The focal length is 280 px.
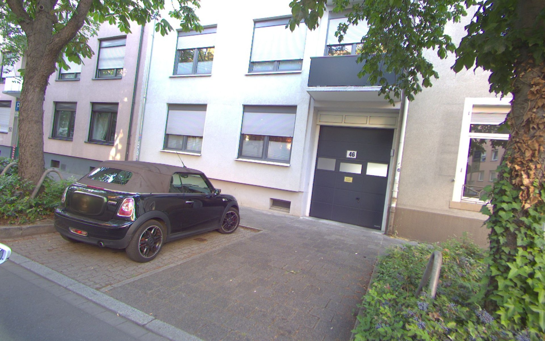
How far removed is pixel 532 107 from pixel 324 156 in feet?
24.1

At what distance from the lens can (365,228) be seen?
339 inches

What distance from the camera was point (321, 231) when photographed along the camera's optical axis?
24.7ft

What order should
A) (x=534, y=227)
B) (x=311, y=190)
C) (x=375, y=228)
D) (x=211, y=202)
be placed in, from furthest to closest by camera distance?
(x=311, y=190), (x=375, y=228), (x=211, y=202), (x=534, y=227)

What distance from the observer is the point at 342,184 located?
9.23 m

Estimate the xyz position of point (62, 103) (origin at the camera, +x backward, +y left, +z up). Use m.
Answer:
(-14.98, 11.28, 3.86)

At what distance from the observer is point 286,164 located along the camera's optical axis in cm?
942

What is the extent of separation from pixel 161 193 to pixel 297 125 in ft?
18.5

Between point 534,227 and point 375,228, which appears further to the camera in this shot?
point 375,228

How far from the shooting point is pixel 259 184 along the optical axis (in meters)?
9.69

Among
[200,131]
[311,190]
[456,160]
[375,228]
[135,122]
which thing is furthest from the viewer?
[135,122]

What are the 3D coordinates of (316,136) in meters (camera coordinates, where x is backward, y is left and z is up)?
(-9.54, -1.46, 1.37)

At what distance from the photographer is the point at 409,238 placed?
768cm

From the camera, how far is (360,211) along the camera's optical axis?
8.94 meters

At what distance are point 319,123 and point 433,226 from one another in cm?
450

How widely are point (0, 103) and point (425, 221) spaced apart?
2463 cm

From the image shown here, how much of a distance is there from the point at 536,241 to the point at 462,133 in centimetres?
619

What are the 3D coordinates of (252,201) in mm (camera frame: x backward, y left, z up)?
(-9932, 741, -799)

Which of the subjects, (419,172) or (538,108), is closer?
(538,108)

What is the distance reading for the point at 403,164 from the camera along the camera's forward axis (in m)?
7.89

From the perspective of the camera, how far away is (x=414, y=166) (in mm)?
7771

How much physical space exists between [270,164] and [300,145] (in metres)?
1.19

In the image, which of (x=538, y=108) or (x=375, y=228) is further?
(x=375, y=228)
